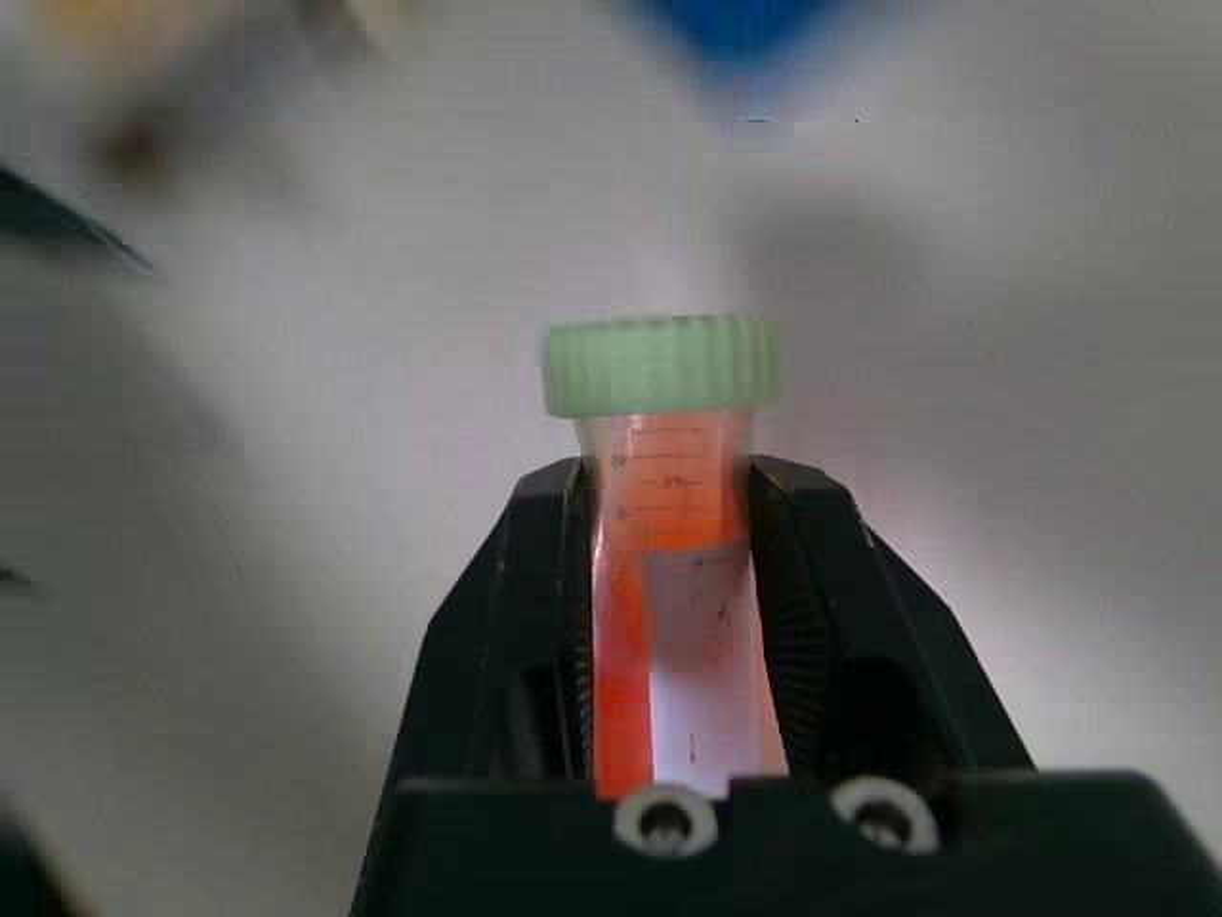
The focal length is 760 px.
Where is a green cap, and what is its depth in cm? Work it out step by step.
Pixel: (665, 367)
Edge pixels: (658, 315), (663, 413)
Size in the image = √((663 − 658)² + (413 − 315)²) = 98 px
Actual size ≈ 1.2 cm
Depth = focal length × actual size ÷ size in the image = 760 × 1.2 ÷ 98 = 9.3 cm
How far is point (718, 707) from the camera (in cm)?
10.5
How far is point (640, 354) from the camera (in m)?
0.092
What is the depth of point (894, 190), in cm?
16.1
